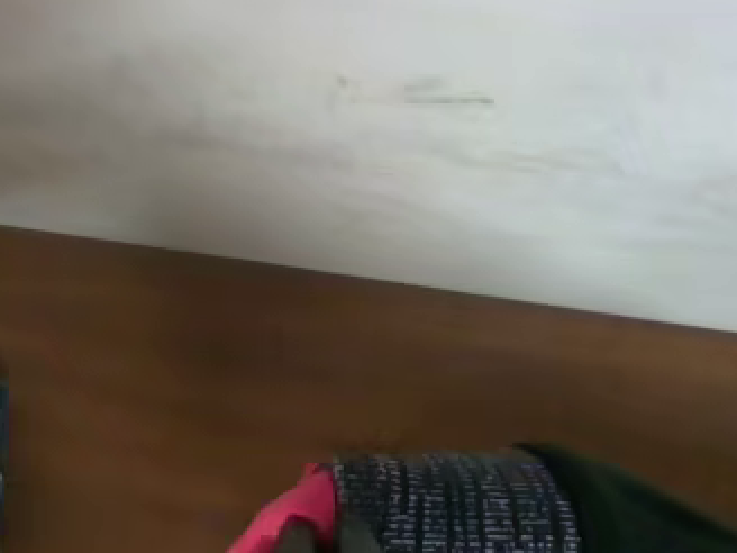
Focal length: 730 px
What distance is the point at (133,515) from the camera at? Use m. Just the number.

0.39

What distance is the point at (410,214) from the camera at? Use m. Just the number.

0.38

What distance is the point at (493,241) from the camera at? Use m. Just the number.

0.39

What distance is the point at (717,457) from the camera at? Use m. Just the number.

0.40

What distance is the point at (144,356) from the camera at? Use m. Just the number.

0.43

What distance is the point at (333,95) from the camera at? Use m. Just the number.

0.31

